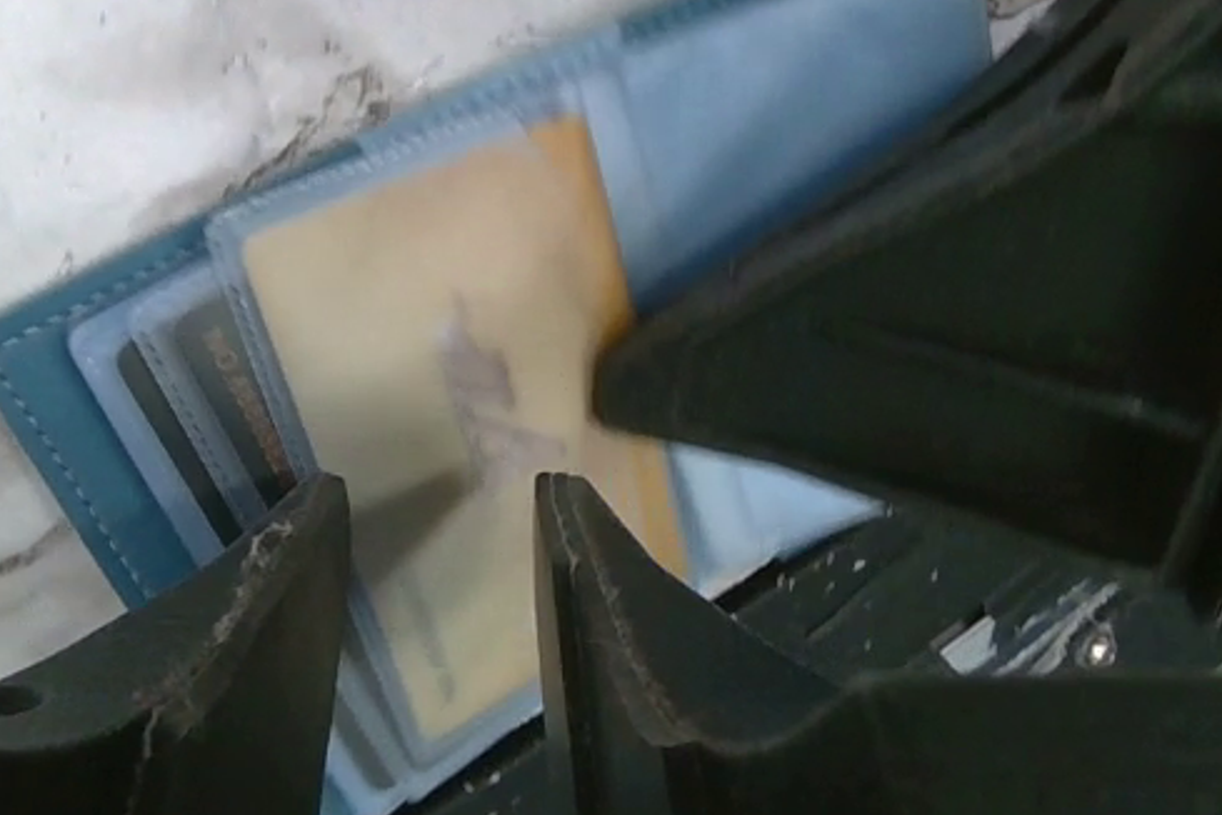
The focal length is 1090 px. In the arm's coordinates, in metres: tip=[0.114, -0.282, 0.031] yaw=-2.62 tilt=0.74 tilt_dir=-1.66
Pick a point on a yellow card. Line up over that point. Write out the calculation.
Yellow card: pixel (438, 291)
Where the gripper would land: (406, 464)
Error right in the picture: about 0.006 m
Error up in the picture: about 0.026 m
Picture right, in the arm's axes = (cos(yaw), sin(yaw)) = (cos(-2.62), sin(-2.62)) = (-0.867, -0.498)
Picture up, in the arm's axes = (-sin(yaw), cos(yaw)) = (0.498, -0.867)
Move = error right * picture right + error up * picture up = 0.006 * (-0.867, -0.498) + 0.026 * (0.498, -0.867) = (0.008, -0.026) m
Goal = tip + move = (0.114, -0.282) + (0.008, -0.026) = (0.122, -0.308) m
Distance to move = sqrt(0.008^2 + (-0.026)^2) = 0.027 m
Lined up before the move (within 0.02 m)? 0.027 >= 0.02, so no
